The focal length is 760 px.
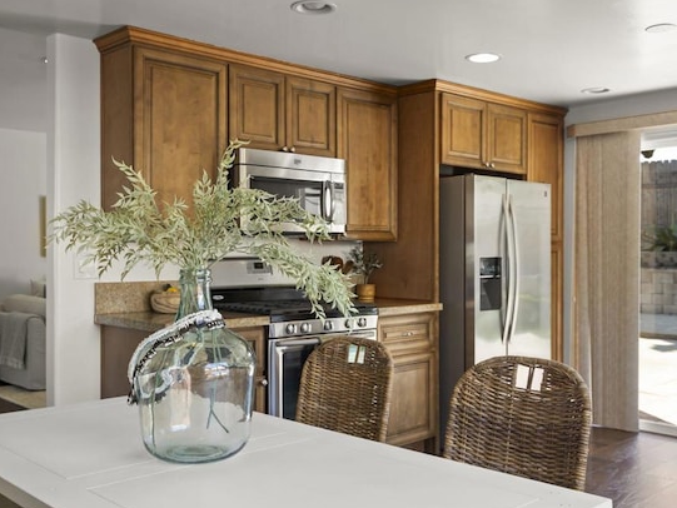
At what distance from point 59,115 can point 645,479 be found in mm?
3580

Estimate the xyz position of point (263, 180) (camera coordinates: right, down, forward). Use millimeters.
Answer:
(-411, -400, 4144)

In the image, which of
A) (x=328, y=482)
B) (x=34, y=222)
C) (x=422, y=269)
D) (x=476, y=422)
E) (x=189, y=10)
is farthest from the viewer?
(x=34, y=222)

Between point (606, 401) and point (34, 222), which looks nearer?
point (606, 401)

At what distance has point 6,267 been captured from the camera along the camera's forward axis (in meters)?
7.37

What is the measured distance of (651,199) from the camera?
5.33 meters

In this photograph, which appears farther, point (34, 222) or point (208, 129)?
point (34, 222)

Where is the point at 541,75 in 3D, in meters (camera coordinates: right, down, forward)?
(1.21, -1.07, 4.58)

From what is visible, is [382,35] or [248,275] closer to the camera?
[382,35]

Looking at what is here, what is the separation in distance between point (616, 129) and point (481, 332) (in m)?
1.81

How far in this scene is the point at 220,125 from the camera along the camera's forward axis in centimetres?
395

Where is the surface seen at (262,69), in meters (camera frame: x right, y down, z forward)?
(-0.42, -1.01, 4.14)

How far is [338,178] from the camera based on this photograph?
4.52m

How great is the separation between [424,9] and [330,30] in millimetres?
516

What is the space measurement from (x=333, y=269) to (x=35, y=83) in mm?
4163

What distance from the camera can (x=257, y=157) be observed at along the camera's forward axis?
4076 mm

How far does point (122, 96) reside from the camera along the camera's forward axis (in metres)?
3.67

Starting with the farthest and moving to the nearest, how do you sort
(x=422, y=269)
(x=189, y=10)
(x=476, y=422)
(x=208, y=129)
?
(x=422, y=269)
(x=208, y=129)
(x=189, y=10)
(x=476, y=422)

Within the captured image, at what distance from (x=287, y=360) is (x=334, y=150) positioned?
1413mm

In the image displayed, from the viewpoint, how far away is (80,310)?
3.69 metres

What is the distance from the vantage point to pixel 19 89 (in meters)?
5.35

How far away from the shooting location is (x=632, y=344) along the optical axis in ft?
17.4

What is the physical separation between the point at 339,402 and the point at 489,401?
1.83 feet
